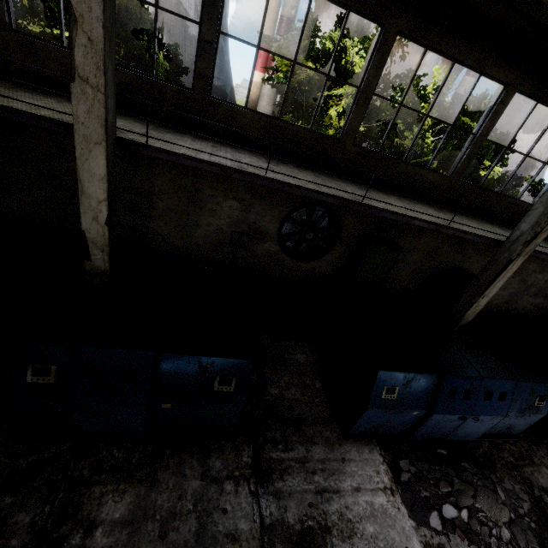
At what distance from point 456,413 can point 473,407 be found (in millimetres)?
462

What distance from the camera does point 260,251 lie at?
373 inches

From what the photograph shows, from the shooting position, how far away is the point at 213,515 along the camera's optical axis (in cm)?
415

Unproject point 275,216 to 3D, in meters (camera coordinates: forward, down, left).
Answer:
(8.83, -1.86, -0.04)

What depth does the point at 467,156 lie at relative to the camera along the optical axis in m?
8.60

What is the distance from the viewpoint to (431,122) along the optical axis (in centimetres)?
1708

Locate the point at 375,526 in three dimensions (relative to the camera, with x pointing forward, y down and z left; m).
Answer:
(4.64, 4.27, -1.72)

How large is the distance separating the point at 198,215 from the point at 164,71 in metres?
8.49

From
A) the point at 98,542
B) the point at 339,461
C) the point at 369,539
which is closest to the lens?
the point at 98,542

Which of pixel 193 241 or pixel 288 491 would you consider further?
pixel 193 241

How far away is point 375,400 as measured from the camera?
5.34 metres

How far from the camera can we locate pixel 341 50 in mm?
13945

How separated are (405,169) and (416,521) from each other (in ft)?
28.4

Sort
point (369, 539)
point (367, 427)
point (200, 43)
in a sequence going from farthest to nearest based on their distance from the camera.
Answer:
1. point (200, 43)
2. point (367, 427)
3. point (369, 539)

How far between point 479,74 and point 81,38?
30.3 feet

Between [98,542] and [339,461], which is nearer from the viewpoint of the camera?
[98,542]

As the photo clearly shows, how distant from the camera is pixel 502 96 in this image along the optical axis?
7.78m

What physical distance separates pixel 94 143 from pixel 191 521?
602cm

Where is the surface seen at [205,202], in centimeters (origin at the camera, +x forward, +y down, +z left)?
(827, -216, 205)

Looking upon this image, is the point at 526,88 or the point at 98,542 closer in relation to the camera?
the point at 98,542

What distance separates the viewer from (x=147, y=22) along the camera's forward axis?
439 inches

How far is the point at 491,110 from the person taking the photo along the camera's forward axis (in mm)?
7992

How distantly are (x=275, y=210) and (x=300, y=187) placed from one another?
9.49 ft
